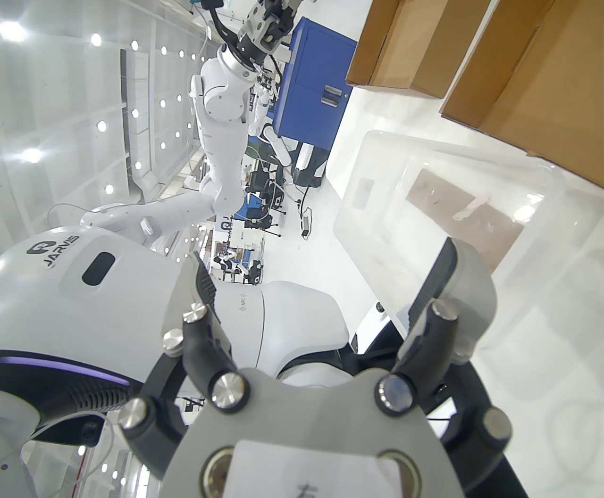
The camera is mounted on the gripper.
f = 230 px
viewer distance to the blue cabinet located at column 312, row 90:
1.3 meters
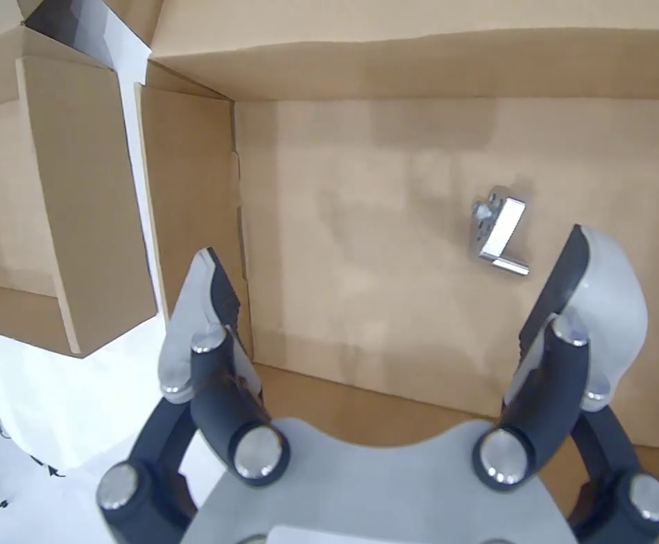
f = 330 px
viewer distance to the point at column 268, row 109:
0.2 meters
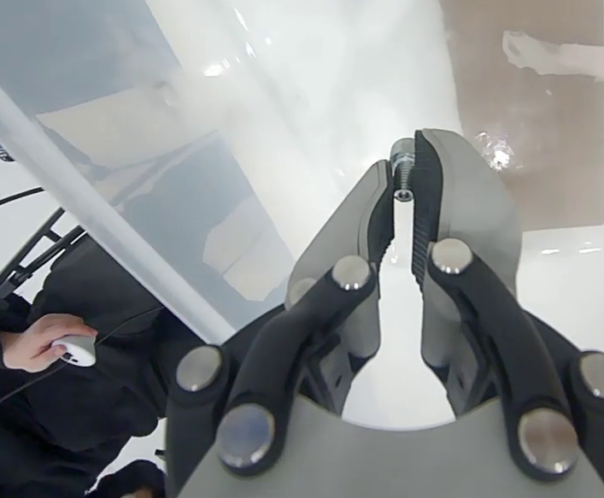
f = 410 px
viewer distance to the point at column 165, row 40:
0.2 meters
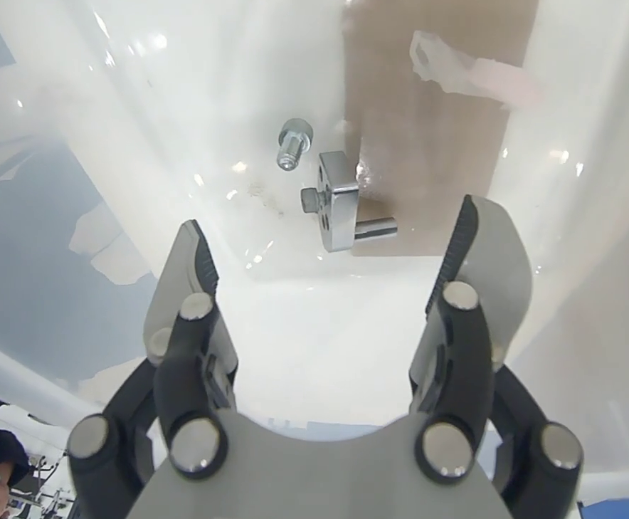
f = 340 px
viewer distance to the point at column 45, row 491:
4.5 meters
